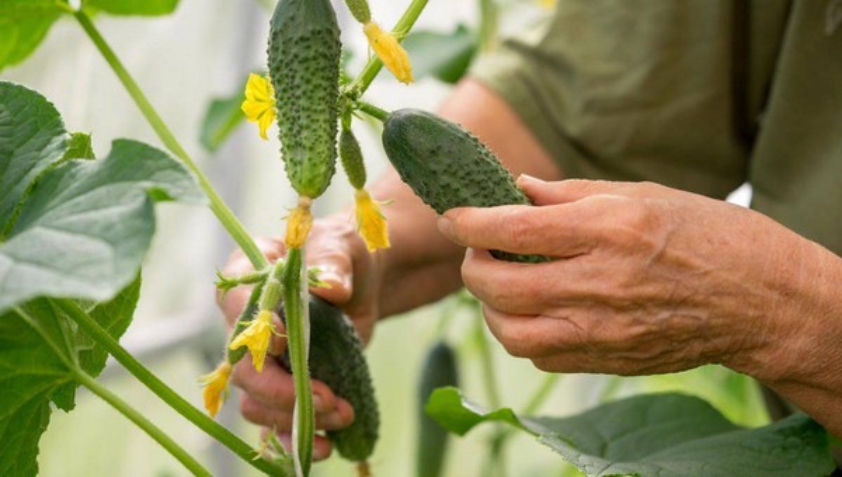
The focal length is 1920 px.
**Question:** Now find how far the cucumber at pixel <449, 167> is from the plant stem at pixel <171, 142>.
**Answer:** It comes to 6.6 inches.

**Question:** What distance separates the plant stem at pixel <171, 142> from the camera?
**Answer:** Looks like 36.5 inches.

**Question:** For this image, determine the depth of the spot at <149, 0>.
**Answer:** The camera is 42.7 inches from the spot at <149, 0>.

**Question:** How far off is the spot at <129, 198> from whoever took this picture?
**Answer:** About 28.9 inches from the camera.

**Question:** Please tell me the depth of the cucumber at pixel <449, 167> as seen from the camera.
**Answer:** Estimated at 32.5 inches.

